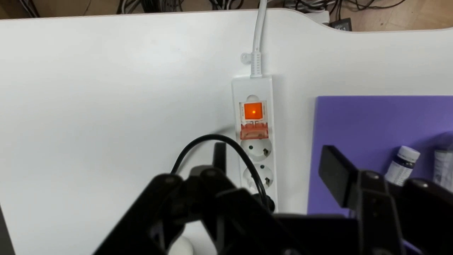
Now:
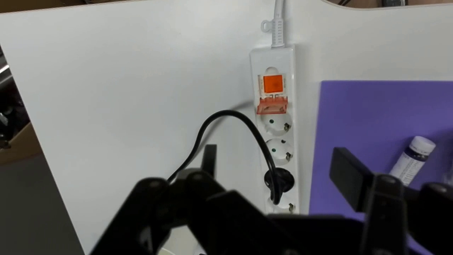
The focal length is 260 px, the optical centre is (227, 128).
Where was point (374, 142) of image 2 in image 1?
[366, 154]
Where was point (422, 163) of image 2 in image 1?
[411, 170]
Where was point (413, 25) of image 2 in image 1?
[394, 48]
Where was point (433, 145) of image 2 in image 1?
[418, 153]
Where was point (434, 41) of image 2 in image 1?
[411, 62]
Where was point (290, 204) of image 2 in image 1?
hidden
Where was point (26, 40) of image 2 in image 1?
out of view
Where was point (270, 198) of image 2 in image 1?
hidden
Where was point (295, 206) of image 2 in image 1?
hidden
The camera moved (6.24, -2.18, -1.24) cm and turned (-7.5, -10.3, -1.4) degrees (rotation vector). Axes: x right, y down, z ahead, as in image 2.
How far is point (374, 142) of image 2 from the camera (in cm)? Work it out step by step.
Same point in image 1: (366, 154)
Lens distortion: small
With the camera's turn undone = (366, 154) rotated by (7.5, 10.3, 1.4) degrees = (432, 125)
Disparity in x = 432 - 374 = 58 px
Pixels from centre = 432 - 227 = 205 px
Depth = (focal length * move right - pixels from centre * move ahead) / disparity = (260 * 6.24 - 205 * (-1.24)) / 58 = (1622.4 - (-254.2)) / 58 = 1876.6 / 58 = 32.4 cm
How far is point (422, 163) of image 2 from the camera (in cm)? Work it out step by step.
Same point in image 1: (411, 170)
Lens distortion: small
With the camera's turn undone = (411, 170) rotated by (7.5, 10.3, 1.4) degrees = (488, 145)
Disparity in x = 488 - 422 = 66 px
Pixels from centre = 488 - 227 = 261 px
Depth = (focal length * move right - pixels from centre * move ahead) / disparity = (260 * 6.24 - 261 * (-1.24)) / 66 = (1622.4 - (-323.64)) / 66 = 1946.04 / 66 = 29.5 cm
